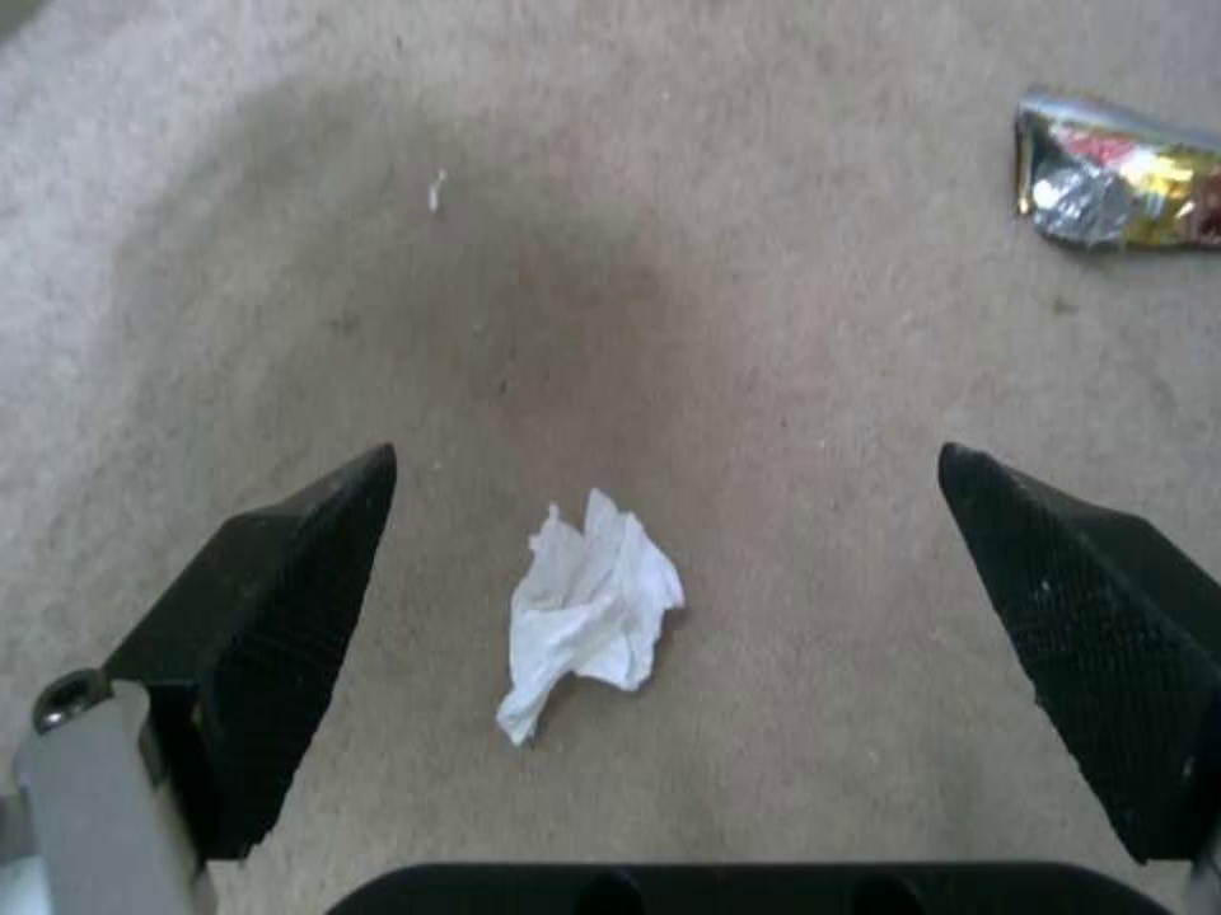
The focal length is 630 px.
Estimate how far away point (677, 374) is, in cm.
28.7
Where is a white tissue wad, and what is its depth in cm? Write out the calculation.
Location: (592, 601)
Endpoints: (512, 595), (651, 664)
Apparent size = sqrt((651 - 512)^2 + (664 - 595)^2) = 155 px
Real size: about 5.9 cm
Distance = focal length * real size / apparent size = 630 * 5.9 / 155 = 24.0 cm
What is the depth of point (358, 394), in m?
0.294
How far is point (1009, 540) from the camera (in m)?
0.099
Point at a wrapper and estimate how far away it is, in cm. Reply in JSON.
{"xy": [1108, 176], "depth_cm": 28.3}
